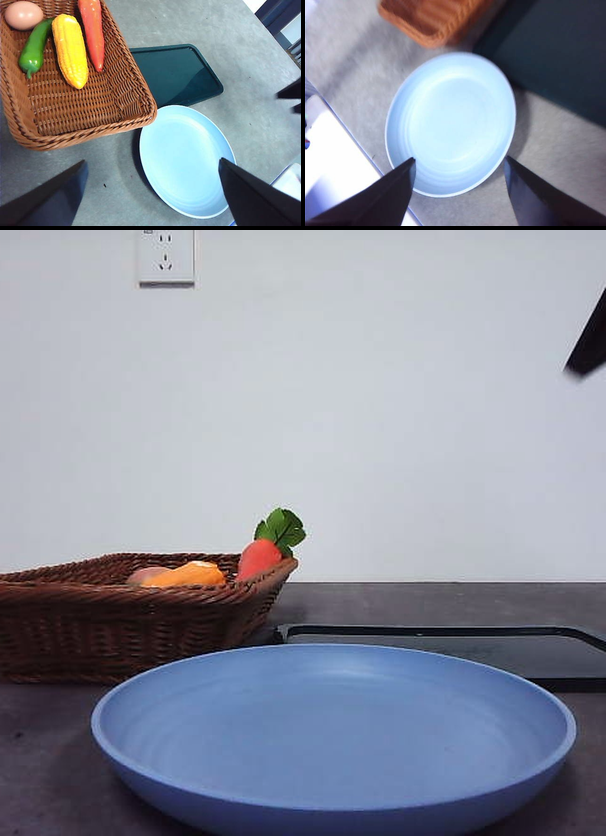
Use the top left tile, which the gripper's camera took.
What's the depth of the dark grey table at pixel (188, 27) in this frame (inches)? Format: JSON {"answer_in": 25.3}
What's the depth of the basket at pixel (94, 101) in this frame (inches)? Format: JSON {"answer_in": 14.1}
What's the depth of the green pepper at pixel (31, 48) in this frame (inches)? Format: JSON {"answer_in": 12.5}
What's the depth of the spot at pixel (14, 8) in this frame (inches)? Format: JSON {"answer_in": 13.2}
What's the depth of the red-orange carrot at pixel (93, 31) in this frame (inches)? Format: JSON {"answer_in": 14.9}
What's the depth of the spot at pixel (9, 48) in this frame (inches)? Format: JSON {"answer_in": 12.0}
